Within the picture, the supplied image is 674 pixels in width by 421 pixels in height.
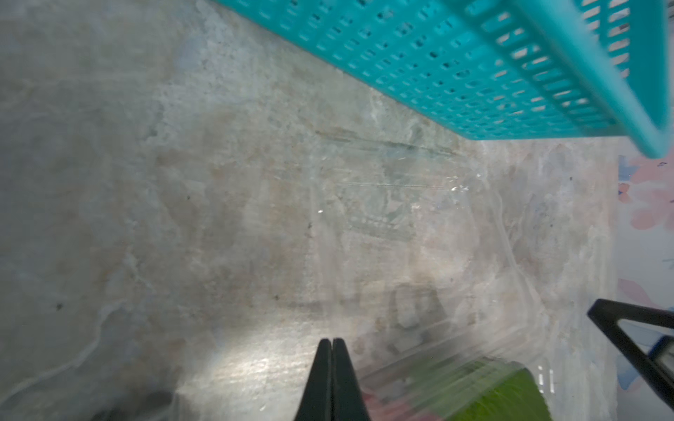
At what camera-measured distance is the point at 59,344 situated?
9.3 centimetres

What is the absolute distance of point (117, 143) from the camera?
10.2 cm

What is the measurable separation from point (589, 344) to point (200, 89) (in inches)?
22.12

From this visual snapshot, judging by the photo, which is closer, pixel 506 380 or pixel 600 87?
pixel 600 87

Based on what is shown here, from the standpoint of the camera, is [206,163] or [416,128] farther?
[416,128]

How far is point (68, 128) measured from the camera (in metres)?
0.095

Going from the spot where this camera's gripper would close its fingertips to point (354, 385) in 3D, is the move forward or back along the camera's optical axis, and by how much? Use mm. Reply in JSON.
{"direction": "back", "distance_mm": 27}

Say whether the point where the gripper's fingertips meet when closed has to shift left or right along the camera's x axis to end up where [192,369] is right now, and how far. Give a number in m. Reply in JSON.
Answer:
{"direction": "left", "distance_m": 0.067}

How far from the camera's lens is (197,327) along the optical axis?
4.51 inches

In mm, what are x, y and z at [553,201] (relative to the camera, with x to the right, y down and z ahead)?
(284, -16, 302)

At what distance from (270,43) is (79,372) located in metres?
0.170

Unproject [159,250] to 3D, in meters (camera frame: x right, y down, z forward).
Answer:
(-0.079, 0.015, 0.108)

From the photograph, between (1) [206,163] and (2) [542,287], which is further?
(2) [542,287]

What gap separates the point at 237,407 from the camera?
0.122 m

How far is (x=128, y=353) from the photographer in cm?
10.2

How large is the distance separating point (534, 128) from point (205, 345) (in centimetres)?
23.3

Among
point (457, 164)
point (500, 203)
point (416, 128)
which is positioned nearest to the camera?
point (416, 128)

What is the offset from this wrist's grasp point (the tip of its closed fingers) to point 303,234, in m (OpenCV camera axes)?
(-0.017, -0.039, 0.046)

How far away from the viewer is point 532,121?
148 mm

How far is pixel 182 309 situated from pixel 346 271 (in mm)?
91

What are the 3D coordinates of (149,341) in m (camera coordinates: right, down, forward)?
(-0.082, 0.053, 0.106)

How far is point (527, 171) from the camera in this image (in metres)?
0.272

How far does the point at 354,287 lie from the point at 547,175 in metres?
0.306

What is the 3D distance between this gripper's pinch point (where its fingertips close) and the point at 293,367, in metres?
0.057

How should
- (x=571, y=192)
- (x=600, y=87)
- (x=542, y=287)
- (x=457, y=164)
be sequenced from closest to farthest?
(x=600, y=87)
(x=457, y=164)
(x=542, y=287)
(x=571, y=192)

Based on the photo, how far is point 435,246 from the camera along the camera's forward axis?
7.68 inches

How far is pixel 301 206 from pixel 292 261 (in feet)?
0.100
